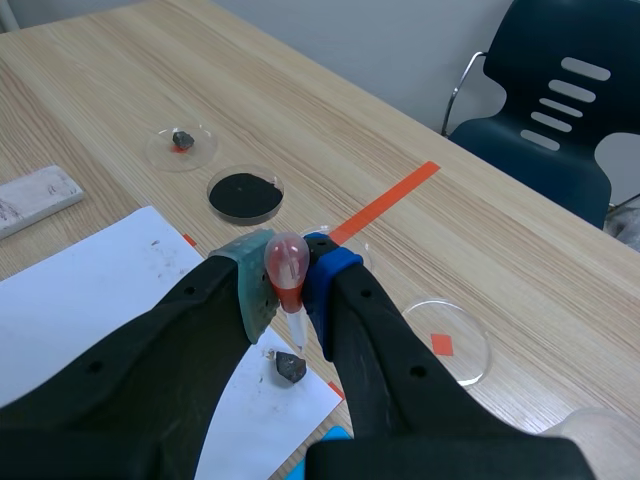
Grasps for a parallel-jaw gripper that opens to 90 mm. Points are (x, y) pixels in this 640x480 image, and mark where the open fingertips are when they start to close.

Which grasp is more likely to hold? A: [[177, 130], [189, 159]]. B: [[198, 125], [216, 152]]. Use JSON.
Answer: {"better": "A", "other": "misses"}

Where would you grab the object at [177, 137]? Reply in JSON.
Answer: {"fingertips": [[167, 145], [199, 142]]}

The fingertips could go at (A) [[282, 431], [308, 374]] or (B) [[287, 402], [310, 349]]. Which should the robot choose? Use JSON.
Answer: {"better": "B", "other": "slips"}

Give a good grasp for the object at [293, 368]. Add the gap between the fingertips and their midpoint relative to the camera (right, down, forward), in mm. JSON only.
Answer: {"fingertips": [[284, 396], [296, 348]], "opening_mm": 43, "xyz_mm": [-31, 116, 339]}

